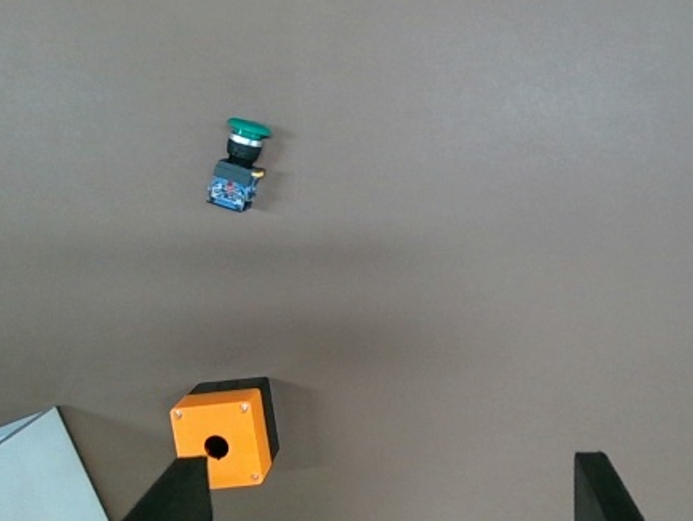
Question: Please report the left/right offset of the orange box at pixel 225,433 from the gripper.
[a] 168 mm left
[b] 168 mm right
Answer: a

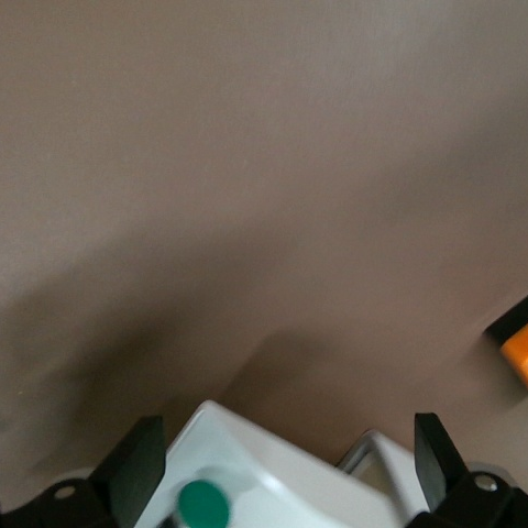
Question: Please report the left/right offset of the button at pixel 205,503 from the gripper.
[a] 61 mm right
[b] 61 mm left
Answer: b

